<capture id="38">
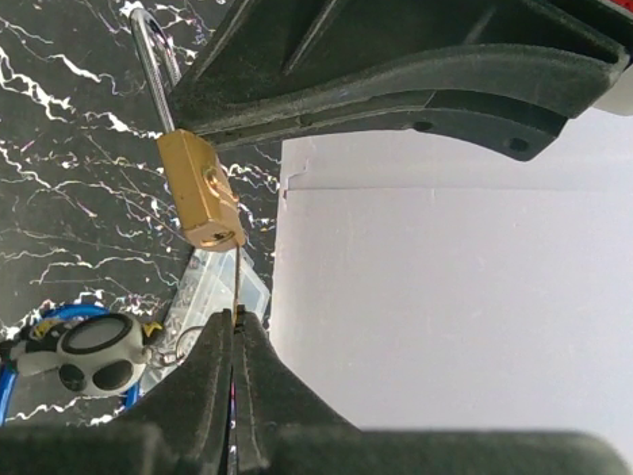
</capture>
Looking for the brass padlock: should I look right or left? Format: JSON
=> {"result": "left"}
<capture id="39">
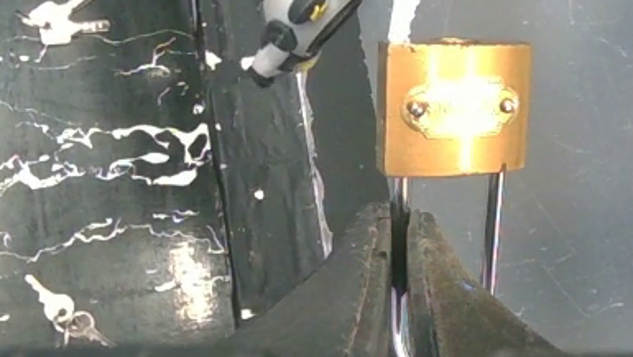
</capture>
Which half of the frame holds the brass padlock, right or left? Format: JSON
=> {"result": "right"}
